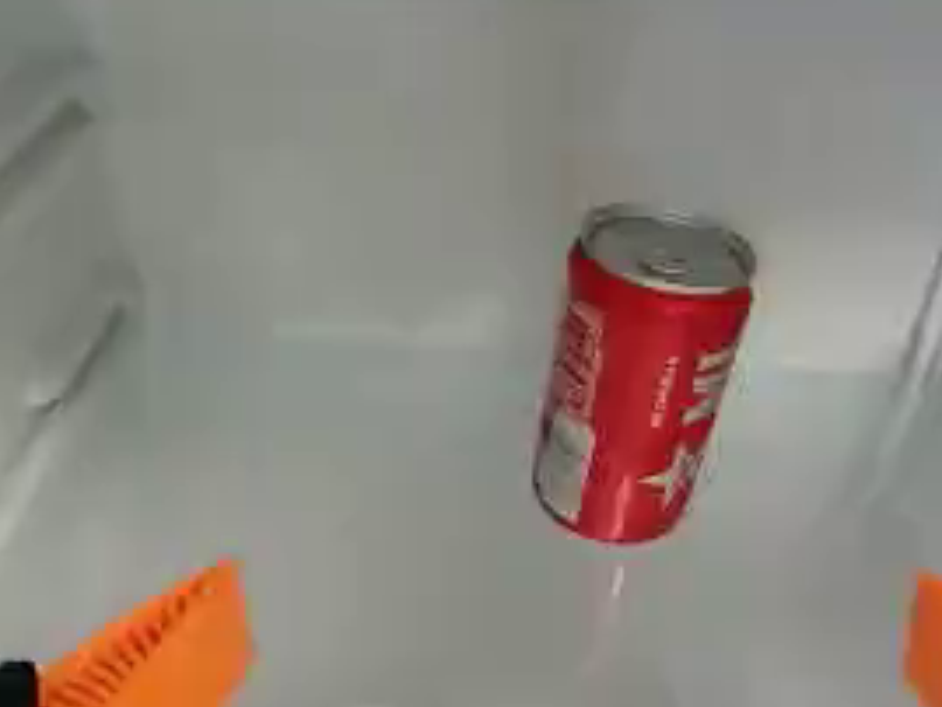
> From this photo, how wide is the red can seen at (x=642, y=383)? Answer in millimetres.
Roughly 54 mm.
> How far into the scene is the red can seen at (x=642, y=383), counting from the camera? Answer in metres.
Roughly 0.254 m.
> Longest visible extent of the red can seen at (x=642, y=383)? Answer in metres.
Roughly 0.114 m.
